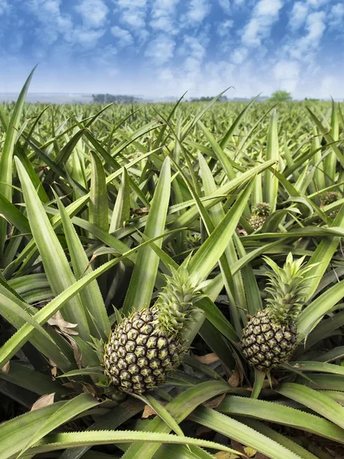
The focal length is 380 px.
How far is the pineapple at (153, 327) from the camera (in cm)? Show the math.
Edges: (202, 285), (111, 383)
Real size ≈ 28.5 cm
Size in the image = sqrt((202 - 111)^2 + (383 - 285)^2) = 134 px
Distance = focal length * real size / size in the image = 380 * 28.5 / 134 = 80.8 cm
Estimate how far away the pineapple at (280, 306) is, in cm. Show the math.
Edges: (291, 253), (259, 371)
Real size ≈ 30.7 cm
Size in the image = sqrt((291 - 259)^2 + (371 - 253)^2) = 122 px
Distance = focal length * real size / size in the image = 380 * 30.7 / 122 = 95.6 cm
